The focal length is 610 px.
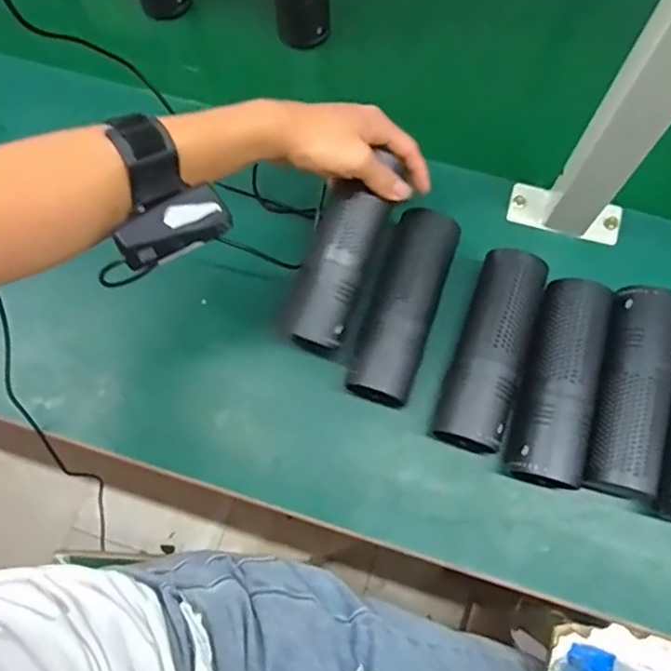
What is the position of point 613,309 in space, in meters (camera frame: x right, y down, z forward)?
(0.223, -0.021, 0.492)

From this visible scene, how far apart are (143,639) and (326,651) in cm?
13.9

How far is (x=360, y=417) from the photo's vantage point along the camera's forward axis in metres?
0.525

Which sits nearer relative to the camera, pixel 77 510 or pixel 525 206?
pixel 525 206

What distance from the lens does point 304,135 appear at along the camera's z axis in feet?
1.382

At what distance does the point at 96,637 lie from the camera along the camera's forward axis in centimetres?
37.2

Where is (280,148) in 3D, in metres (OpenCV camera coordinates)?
(-0.038, -0.130, 0.425)

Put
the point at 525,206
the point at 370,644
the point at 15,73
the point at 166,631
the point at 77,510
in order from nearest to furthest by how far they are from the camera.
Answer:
the point at 166,631, the point at 370,644, the point at 525,206, the point at 15,73, the point at 77,510

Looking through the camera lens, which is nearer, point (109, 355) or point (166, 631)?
point (166, 631)

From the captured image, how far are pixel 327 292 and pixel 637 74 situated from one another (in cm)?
25.4

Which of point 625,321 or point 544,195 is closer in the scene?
point 625,321

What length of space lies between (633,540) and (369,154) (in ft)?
1.214

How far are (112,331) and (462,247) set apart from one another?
330 mm

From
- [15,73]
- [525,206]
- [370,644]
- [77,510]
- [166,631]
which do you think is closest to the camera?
[166,631]

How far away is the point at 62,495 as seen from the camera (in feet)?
4.242

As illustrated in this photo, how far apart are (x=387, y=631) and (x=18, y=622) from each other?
10.58 inches

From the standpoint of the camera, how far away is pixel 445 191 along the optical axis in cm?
56.3

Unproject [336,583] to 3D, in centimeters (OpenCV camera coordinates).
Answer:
(0.1, 21.7, 53.7)

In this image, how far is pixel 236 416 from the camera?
558 millimetres

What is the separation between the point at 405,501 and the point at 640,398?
0.199 meters

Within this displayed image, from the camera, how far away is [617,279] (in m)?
0.547

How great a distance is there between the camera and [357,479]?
510 mm

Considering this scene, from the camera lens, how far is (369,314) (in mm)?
514
